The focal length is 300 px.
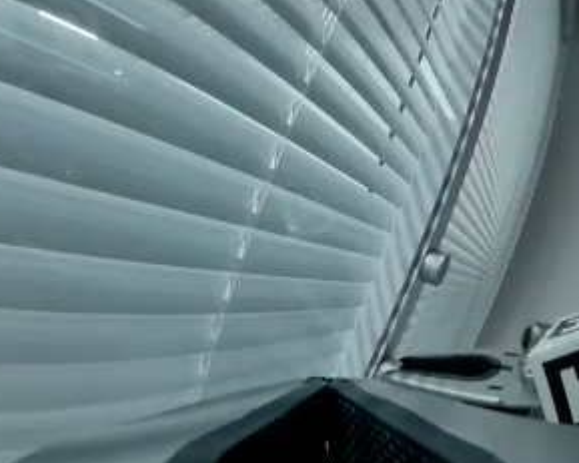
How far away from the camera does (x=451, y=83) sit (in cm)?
22.2

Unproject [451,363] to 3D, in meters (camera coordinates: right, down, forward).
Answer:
(0.145, 0.121, 0.236)

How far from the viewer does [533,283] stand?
1113mm

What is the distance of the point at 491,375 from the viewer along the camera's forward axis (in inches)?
7.24

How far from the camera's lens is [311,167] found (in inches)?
6.50

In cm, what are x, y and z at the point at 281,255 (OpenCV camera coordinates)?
(-0.5, 1.4, 17.1)

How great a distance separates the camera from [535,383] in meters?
0.128

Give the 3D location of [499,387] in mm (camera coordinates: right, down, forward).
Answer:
(140, 107, 162)

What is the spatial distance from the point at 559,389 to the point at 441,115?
0.220 m

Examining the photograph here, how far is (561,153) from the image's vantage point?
1105 mm

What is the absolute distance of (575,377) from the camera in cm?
11.5

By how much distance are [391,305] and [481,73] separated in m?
0.233

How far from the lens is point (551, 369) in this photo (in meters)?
0.124

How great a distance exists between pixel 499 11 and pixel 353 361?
0.376 m

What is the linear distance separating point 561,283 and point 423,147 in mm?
1400

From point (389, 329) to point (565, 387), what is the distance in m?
0.149

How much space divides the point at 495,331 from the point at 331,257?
140.1 centimetres

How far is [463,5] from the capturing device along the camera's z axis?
20.4 cm
